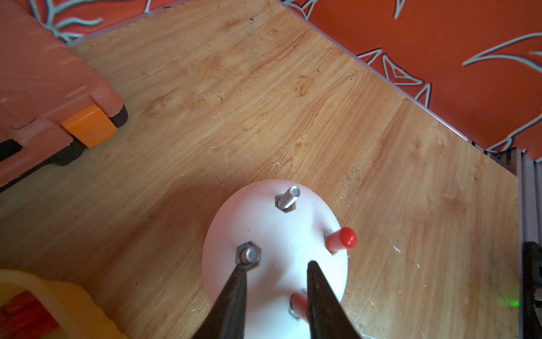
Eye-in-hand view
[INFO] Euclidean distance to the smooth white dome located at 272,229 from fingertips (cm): 3
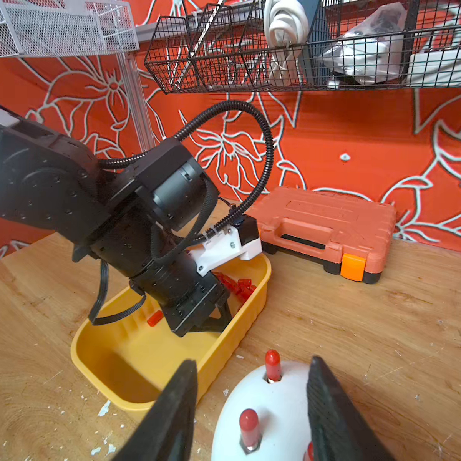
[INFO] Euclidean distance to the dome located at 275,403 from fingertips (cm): 10
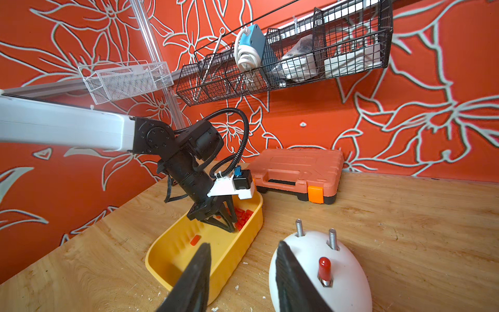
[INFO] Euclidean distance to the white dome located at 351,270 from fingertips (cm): 16
